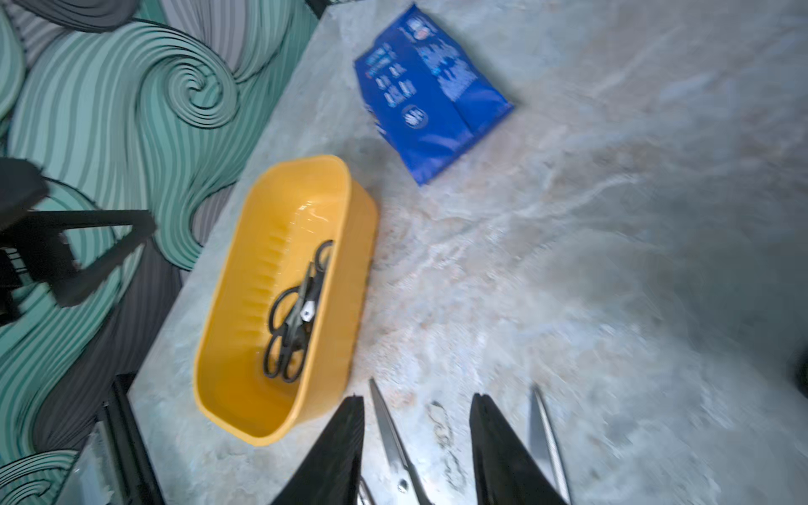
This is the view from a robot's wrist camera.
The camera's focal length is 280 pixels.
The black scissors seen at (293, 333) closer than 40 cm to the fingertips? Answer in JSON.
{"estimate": true}
